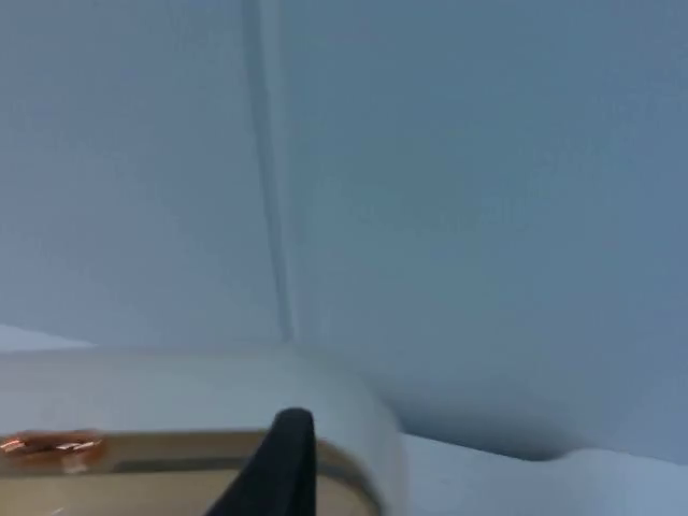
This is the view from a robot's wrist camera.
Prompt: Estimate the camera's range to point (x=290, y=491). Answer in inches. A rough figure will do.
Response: In this image, the depth of point (x=290, y=491) is roughly 3in.

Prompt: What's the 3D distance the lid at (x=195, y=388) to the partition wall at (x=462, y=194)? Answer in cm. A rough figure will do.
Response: Measured in 3D, the distance from the lid at (x=195, y=388) to the partition wall at (x=462, y=194) is 38cm.

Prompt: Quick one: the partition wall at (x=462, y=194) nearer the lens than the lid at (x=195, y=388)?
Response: Yes

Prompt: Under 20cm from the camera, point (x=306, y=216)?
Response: No

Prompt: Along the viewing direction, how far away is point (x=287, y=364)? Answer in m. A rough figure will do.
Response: Measured from the camera, point (x=287, y=364) is 0.65m away.

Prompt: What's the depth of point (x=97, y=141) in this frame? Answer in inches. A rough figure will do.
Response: In this image, the depth of point (x=97, y=141) is roughly 21in.

